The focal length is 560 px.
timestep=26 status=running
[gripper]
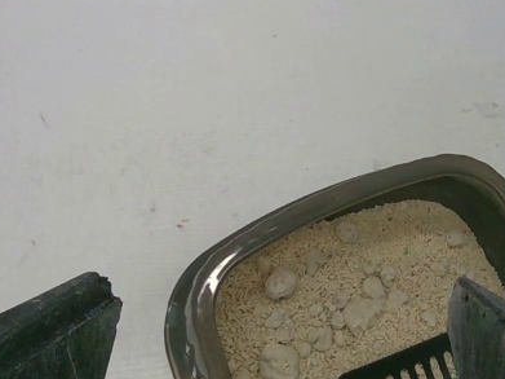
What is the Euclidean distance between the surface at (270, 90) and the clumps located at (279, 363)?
I'd say 25.2 cm.
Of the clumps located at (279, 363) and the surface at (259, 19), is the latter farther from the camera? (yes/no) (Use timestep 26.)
Yes.
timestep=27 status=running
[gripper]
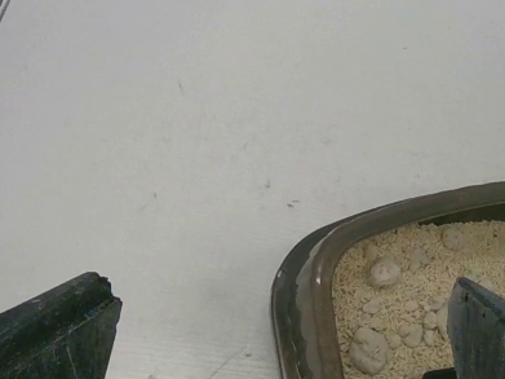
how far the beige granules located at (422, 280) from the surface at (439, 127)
17.0 cm
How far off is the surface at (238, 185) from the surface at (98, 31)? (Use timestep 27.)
Estimated: 22.5 cm.
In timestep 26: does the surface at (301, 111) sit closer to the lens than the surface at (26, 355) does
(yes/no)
No.
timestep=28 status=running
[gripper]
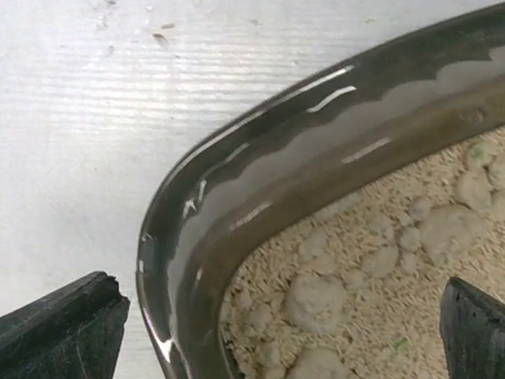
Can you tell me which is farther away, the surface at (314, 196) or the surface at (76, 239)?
The surface at (76, 239) is further away.
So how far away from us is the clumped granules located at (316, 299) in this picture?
Its depth is about 24.7 cm.
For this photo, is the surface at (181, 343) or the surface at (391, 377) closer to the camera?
The surface at (181, 343) is nearer the lens.
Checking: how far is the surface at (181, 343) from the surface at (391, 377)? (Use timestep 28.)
It comes to 13.2 cm.
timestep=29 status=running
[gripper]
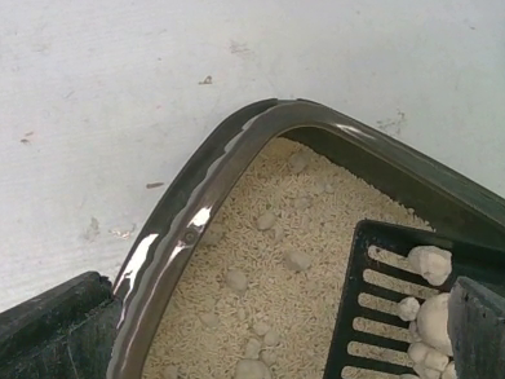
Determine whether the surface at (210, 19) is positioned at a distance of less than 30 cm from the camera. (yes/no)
No.
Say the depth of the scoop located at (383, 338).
25.1 cm.
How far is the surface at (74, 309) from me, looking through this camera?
Estimated at 12.5 cm.
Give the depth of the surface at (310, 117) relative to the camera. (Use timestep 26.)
Roughly 50.1 cm from the viewpoint.
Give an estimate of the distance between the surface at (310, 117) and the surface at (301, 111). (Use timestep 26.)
It comes to 1.0 cm.
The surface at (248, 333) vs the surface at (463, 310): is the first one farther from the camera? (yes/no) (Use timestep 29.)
Yes.
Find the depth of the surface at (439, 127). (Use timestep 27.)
I'd say 50.9 cm.
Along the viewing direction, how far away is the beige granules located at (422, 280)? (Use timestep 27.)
It's about 40.3 cm away.
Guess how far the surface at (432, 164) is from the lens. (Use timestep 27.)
49.0 cm.
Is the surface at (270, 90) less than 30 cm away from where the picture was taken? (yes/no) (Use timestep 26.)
No.
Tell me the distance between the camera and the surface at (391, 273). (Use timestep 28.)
25.4 cm or so.
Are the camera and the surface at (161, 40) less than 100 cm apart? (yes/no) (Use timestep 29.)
Yes.
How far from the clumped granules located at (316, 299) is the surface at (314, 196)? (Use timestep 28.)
I get 9.3 cm.
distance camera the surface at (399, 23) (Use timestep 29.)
Estimated at 47.7 cm.
